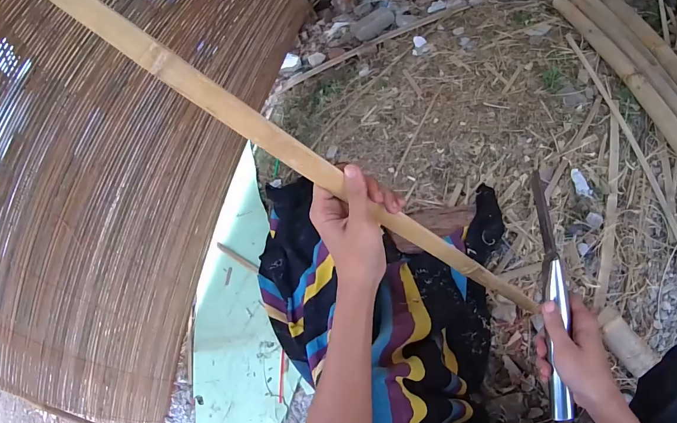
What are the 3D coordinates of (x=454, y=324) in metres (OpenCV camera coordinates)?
(0.261, 0.263, 0.771)

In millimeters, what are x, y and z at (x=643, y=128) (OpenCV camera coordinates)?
(936, -264, 806)

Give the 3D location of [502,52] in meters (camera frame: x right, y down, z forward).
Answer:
(0.606, -0.614, 1.181)

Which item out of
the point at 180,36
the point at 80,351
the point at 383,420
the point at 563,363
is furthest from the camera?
the point at 180,36

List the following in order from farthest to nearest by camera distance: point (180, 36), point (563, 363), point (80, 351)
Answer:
point (180, 36) > point (80, 351) > point (563, 363)

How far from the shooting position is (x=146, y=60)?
0.226 meters

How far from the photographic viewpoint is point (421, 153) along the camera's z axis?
3.739 ft

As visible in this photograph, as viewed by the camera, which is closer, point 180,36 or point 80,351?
point 80,351

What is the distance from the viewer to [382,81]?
1.404 m

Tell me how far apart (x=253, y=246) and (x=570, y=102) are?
1206mm

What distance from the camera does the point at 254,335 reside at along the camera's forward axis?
113.1cm

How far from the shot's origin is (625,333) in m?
0.550

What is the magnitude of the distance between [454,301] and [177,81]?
740 millimetres

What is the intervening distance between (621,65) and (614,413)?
1.149 m

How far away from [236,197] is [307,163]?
47.25 inches

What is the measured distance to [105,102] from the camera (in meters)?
0.924

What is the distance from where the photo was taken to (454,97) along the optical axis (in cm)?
117.7

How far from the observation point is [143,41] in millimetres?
217

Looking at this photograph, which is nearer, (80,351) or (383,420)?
(383,420)

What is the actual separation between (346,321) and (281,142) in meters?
0.178

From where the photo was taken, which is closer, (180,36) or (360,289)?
(360,289)

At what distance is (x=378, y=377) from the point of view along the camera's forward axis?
15.40 inches

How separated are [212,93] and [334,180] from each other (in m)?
0.137
